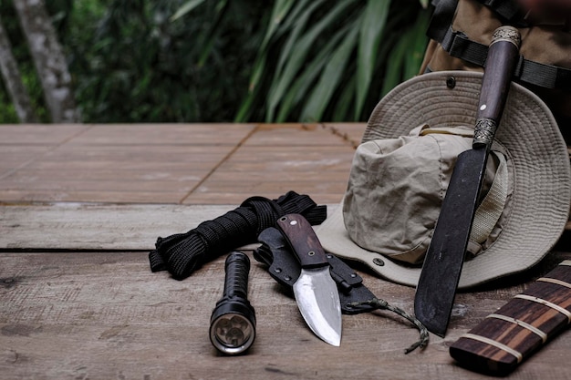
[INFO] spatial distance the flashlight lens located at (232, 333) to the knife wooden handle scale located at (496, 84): 0.5 m
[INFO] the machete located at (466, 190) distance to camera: 1.4 m
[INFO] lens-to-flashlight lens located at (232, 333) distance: 1.3 m
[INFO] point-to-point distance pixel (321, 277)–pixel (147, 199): 0.6 m
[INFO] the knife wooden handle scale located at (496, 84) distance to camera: 1.5 m
